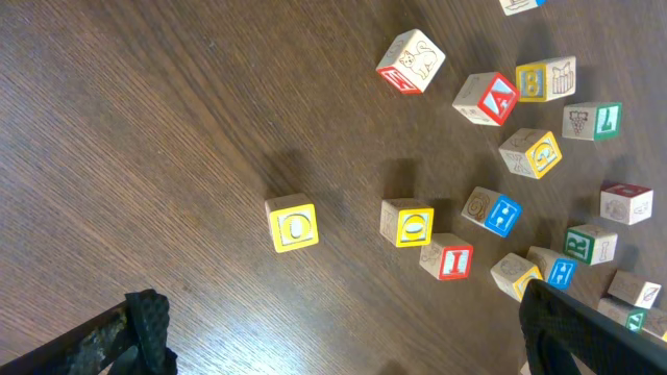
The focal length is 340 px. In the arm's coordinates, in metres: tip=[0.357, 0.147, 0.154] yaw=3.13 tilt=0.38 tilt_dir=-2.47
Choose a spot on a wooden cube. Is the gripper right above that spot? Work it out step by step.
Wooden cube: pixel (413, 58)
Spot straight below the gripper: (265, 187)
Gap right in the image ≈ 0.098 m
Gap up in the image ≈ 0.090 m
Image right, in the arm's axes = (cos(yaw), sin(yaw)) = (cos(3.13), sin(3.13)) = (-1.000, 0.012)
Image up, in the arm's axes = (-sin(yaw), cos(yaw)) = (-0.012, -1.000)
Move = gap right × image right + gap up × image up = 0.098 × (-1.000, 0.012) + 0.090 × (-0.012, -1.000) = (-0.099, -0.089) m
Target = tip + move = (0.357, 0.147) + (-0.099, -0.089) = (0.258, 0.058) m
Length of the move = √((-0.099)² + (-0.089)²) = 0.133 m
Lined up (within 0.02 m)? 0.133 ≥ 0.02, so no
